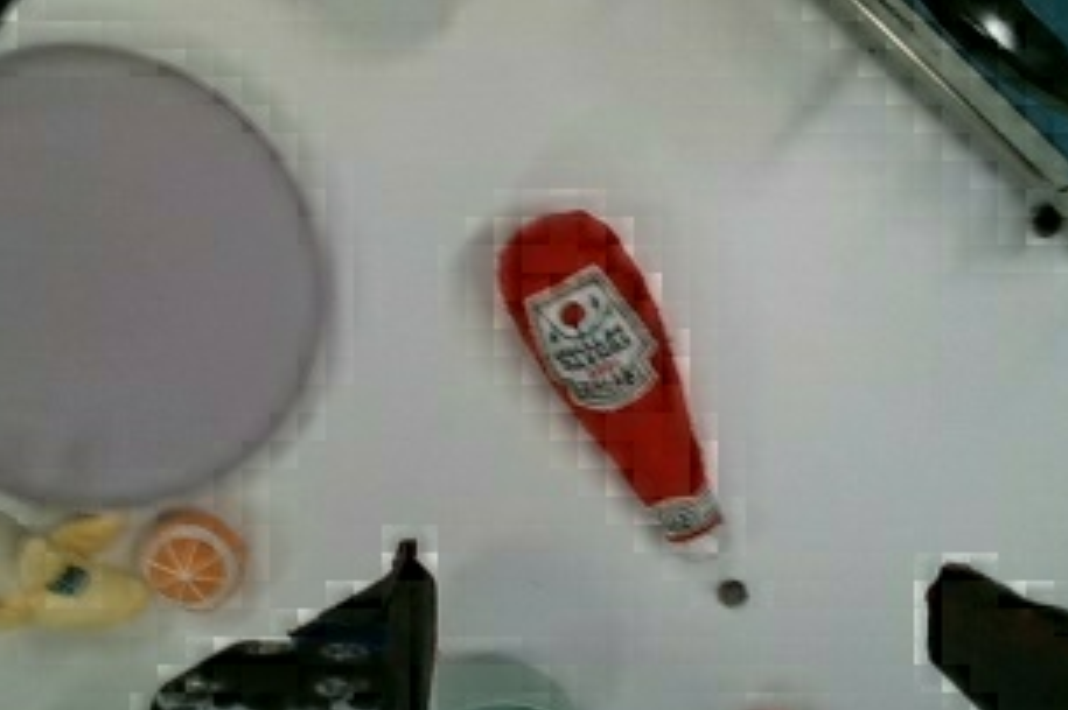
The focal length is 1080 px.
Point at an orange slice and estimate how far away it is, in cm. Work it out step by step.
Location: (190, 547)
Opposite edges: (155, 532), (233, 591)
Size in the image = sqrt((233 - 155)**2 + (591 - 532)**2) = 98 px
Actual size ~ 5.0 cm
Depth = focal length * actual size / size in the image = 1080 * 5.0 / 98 = 55.1 cm
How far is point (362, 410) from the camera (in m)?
0.579
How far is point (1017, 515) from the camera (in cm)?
56.5
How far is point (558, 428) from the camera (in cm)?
57.4
